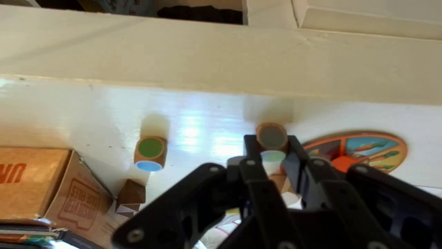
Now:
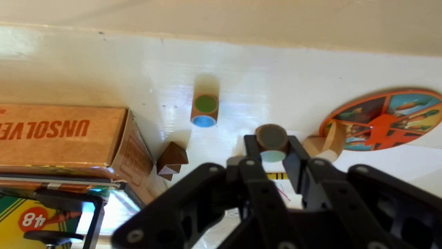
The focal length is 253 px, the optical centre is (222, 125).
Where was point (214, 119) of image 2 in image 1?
[160, 163]
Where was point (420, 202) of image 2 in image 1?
on the gripper
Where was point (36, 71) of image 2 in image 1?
out of view
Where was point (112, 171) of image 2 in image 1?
[47, 221]
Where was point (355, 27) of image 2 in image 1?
[302, 71]
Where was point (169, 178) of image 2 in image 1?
[130, 215]
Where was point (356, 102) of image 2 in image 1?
[312, 144]
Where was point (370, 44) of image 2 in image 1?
[316, 90]
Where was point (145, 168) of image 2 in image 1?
[97, 209]
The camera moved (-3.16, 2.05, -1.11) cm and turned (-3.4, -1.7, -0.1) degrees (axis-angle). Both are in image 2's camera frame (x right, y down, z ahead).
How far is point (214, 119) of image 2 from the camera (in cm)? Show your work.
Match in image 1: (160, 163)
Lens distortion: small
Corrected for the turn = (160, 163) rotated by (3.4, 1.7, 0.1) degrees = (168, 147)
Disparity in x = 168 - 214 = -46 px
Pixels from centre = 168 - 222 = -54 px
Depth = (focal length × move right - pixels from centre × move ahead) / disparity = (253 × (-3.16) - (-54) × (-1.11)) / (-46) = (-799.48 - 59.94) / (-46) = -859.42 / (-46) = 18.7 cm
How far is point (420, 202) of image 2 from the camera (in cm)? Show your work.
Match in image 1: it moves with the camera, so can't triangulate
Estimated depth ≈ 9.7 cm
